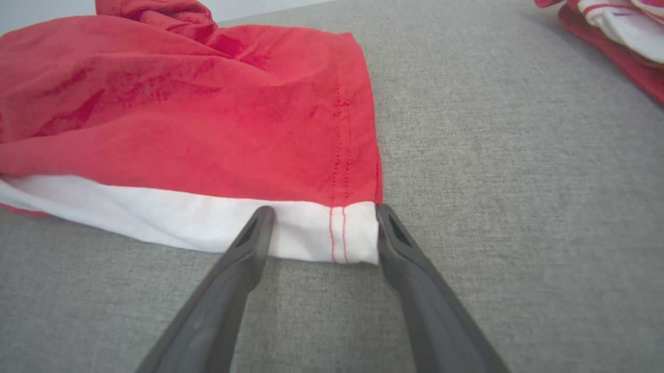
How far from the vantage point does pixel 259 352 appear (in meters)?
0.089

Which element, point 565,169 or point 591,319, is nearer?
point 591,319

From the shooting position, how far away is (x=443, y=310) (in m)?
0.065

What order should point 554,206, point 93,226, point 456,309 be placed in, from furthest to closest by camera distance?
point 93,226 → point 554,206 → point 456,309

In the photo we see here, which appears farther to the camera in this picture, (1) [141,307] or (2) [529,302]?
(1) [141,307]

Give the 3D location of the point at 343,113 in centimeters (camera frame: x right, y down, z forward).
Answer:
(0.5, -4.7, 13.2)

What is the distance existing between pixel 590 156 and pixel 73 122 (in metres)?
0.271

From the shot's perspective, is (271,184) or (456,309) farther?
(271,184)

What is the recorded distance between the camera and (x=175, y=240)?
119mm

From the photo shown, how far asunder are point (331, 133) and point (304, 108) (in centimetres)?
2.1

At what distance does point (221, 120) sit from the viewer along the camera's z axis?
0.139 metres

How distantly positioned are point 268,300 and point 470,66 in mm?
169

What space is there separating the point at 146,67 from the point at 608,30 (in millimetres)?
259

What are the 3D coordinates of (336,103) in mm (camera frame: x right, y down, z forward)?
(2, -54, 134)

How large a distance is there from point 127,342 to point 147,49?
0.536 ft

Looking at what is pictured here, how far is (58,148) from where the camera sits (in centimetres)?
13.1

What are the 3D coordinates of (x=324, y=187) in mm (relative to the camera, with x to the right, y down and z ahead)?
(-4, -8, 115)

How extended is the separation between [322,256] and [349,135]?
0.201ft

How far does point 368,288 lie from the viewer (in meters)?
0.094

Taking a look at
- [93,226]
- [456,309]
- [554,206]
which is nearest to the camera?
[456,309]

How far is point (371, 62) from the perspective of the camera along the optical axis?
16.9 cm

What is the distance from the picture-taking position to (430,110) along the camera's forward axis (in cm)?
13.4

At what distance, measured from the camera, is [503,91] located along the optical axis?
5.24 inches
